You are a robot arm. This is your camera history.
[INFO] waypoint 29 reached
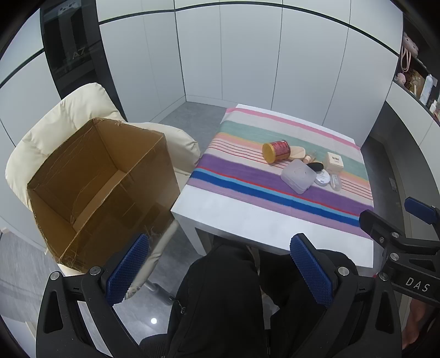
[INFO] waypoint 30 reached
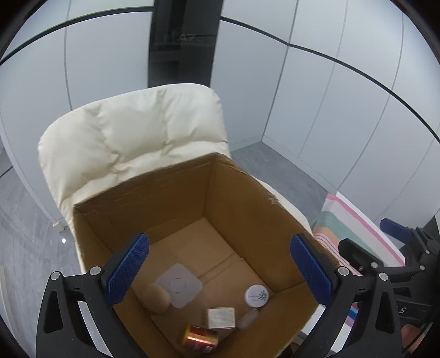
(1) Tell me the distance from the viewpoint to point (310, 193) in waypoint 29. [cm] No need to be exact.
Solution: It's roughly 40 centimetres from the lens.
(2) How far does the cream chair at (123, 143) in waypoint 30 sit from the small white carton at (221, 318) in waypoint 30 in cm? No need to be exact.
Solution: My estimate is 43 centimetres.
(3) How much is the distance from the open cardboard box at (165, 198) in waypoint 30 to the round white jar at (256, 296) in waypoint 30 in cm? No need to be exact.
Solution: Just about 29 centimetres.
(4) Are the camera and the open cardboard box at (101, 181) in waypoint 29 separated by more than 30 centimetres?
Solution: Yes
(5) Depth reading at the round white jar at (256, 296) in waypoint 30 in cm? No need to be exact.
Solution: Its depth is about 31 centimetres.
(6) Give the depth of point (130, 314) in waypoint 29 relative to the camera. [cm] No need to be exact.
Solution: Its depth is about 56 centimetres.
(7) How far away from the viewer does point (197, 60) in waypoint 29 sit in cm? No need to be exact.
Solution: Estimated at 120 centimetres.
